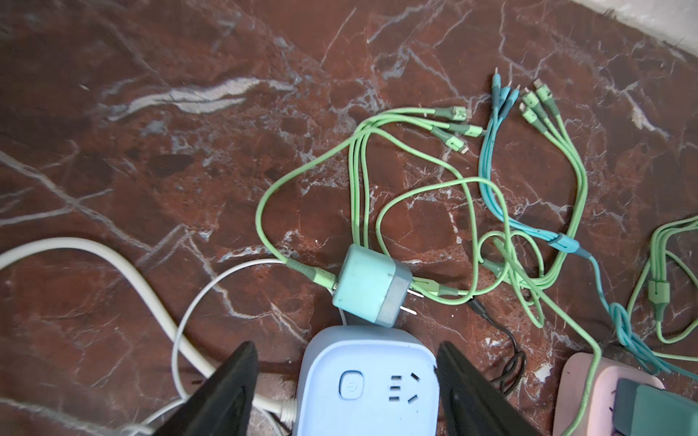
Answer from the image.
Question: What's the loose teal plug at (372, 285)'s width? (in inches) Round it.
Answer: about 2 in

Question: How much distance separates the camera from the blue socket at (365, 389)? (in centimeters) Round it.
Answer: about 16 cm

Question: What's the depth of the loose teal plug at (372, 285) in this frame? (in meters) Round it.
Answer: about 0.17 m

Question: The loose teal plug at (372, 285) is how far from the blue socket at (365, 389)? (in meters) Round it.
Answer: about 0.06 m

